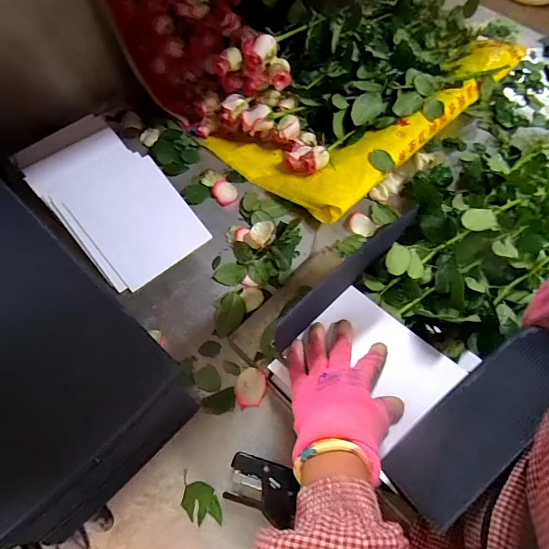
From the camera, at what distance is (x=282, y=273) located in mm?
597

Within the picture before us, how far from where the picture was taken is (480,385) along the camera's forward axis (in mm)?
352

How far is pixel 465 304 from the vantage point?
48.1 cm

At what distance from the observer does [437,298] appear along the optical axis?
1.641 ft

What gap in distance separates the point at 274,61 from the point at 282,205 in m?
0.238

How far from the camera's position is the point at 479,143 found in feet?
2.490

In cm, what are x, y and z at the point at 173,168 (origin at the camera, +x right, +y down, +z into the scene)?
(-19.2, -20.0, 70.8)

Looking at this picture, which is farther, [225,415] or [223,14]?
[223,14]

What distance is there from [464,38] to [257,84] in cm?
60.1

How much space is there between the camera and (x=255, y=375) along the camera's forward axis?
1.719 feet

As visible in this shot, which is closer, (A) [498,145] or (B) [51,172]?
(B) [51,172]

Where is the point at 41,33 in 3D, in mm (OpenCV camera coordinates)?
(-403, -417, 638)

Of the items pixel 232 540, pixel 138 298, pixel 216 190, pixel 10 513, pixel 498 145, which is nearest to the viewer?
pixel 10 513

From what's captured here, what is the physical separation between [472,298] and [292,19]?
59.2 cm

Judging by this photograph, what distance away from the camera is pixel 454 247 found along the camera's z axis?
515mm

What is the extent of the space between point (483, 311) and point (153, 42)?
28.96 inches

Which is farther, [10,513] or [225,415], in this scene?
[225,415]

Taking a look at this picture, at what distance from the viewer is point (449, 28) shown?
920 millimetres

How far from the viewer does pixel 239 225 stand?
25.31 inches

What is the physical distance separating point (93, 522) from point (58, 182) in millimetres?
480

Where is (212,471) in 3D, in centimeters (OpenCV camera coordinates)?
(-7.8, 24.4, 46.9)

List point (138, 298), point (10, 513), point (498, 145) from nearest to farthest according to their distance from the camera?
point (10, 513) < point (138, 298) < point (498, 145)

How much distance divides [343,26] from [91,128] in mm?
519
